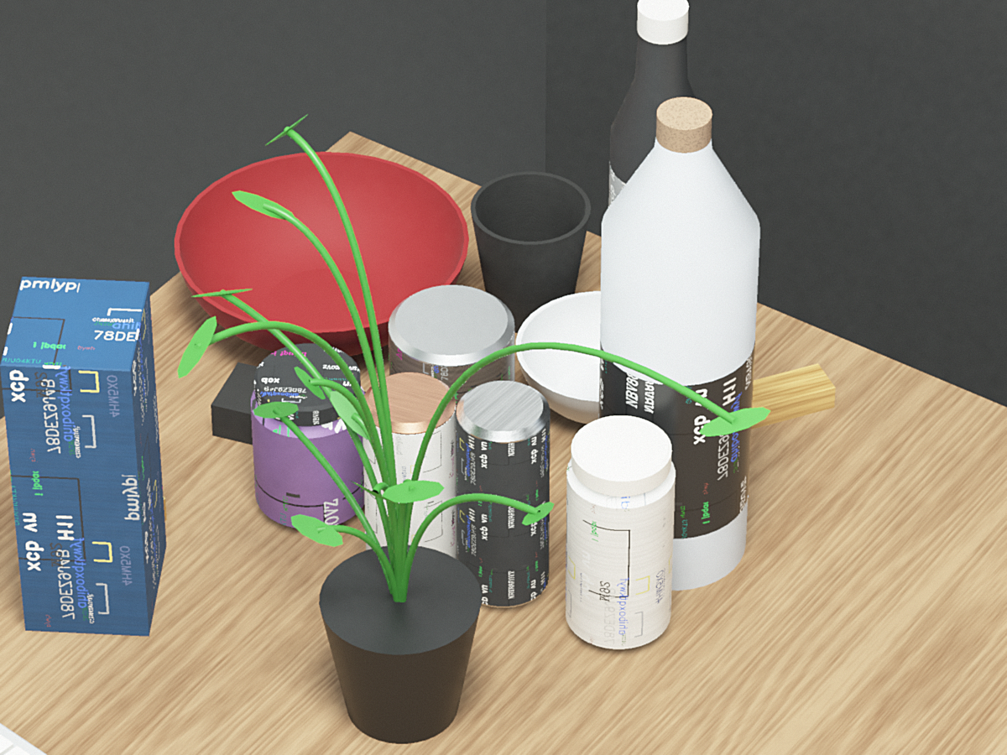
Prompt: Now find how far the bottle at [685, 328] is from the cup at [529, 239]. (Unit: m) Just the number.
Response: 0.34

Prompt: Tell me the distance from the viewpoint to the jar at [287, 457]. (Unit: m) Just the number.
Response: 2.57

Prompt: Range to the cup at [529, 239] in m? Just the number.
Response: 2.78

Prompt: Using depth, how far is the jar at [287, 457] from the spot at [505, 106] in m? Just the number.
Response: 1.52

Prompt: Need the farther of the spot at [585, 540] and the spot at [76, 184] from the camera.
Response: spot at [76, 184]

